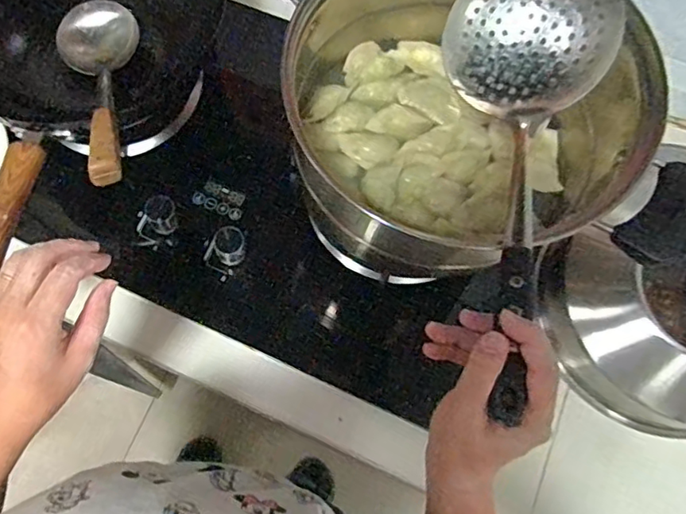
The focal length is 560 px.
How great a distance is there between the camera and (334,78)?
0.627 meters

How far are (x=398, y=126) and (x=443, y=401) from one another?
1.036 ft

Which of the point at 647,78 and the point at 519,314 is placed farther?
the point at 647,78

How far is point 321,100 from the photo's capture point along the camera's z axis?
0.602m

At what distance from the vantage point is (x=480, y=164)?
1.989 feet

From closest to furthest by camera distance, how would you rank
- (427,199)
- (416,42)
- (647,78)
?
(647,78) → (427,199) → (416,42)

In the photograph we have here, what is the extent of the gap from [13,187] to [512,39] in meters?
0.451

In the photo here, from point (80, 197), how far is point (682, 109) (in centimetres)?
77.5

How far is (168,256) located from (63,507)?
0.416 m

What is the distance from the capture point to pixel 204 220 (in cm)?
68.7

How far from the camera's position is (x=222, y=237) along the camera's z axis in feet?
2.195

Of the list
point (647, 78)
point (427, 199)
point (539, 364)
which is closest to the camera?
point (539, 364)

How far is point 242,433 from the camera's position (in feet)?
4.473

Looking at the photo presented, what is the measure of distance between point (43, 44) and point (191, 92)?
0.613 feet

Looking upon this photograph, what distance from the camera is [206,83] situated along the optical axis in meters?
0.724

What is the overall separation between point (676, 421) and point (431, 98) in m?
0.438

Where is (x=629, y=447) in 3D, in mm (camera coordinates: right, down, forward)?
(318, 218, 704)

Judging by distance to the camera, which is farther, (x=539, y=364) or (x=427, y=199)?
(x=427, y=199)

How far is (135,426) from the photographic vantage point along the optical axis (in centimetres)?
131.9

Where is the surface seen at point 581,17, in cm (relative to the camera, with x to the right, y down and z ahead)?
(18.6, -19.2, 49.3)

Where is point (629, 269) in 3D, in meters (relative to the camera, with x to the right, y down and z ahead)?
(0.288, 0.014, 0.640)

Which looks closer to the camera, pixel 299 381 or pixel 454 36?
pixel 454 36

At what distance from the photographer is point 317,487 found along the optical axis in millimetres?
1310
